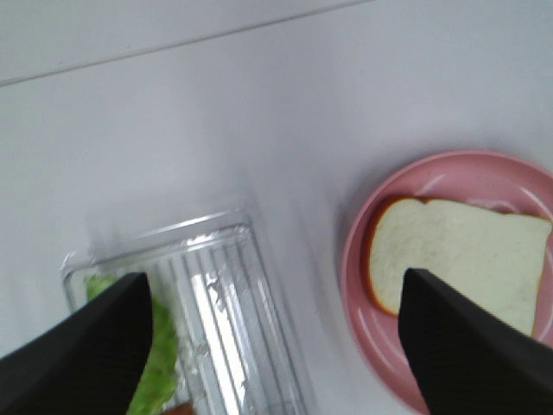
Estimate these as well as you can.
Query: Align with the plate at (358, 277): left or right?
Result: right
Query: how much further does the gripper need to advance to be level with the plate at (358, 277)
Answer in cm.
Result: 18.2
